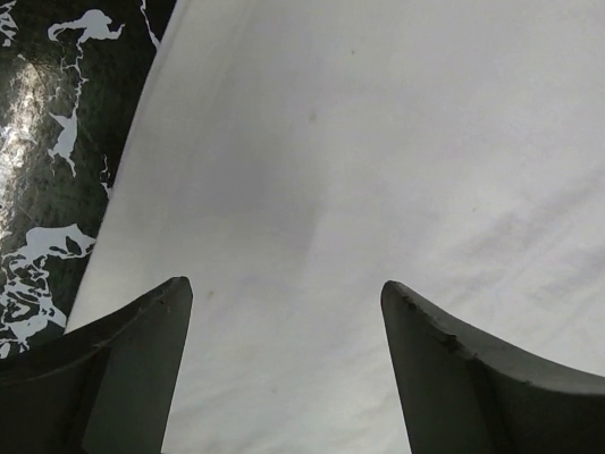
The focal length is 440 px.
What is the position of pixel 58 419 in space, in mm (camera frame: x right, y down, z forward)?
(-36, 28, 62)

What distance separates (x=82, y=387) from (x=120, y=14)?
12.9 cm

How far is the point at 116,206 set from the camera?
0.547ft

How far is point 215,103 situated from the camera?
0.169 meters

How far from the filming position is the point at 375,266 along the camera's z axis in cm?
21.5

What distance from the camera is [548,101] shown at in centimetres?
22.2

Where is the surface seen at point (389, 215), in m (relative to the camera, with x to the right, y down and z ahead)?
(0.041, -0.005, 0.209)

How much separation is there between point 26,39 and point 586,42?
0.796ft

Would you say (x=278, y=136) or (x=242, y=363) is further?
(x=242, y=363)

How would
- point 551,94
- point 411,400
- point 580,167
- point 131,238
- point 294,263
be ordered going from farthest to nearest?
1. point 580,167
2. point 551,94
3. point 294,263
4. point 131,238
5. point 411,400

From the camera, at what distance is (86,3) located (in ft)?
0.478

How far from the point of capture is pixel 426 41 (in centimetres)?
19.1

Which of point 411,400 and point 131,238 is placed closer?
point 411,400

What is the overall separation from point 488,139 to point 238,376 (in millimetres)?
165

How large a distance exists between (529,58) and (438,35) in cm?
5.2

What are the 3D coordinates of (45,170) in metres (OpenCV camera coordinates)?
(-0.092, -0.020, 0.155)

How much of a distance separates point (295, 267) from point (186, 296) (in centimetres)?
6.7

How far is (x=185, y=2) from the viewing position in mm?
156

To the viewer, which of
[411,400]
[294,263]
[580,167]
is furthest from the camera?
[580,167]

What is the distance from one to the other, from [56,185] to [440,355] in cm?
14.1

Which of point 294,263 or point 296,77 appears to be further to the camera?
point 294,263

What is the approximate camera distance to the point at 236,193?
0.182 m

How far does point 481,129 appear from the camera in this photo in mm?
213
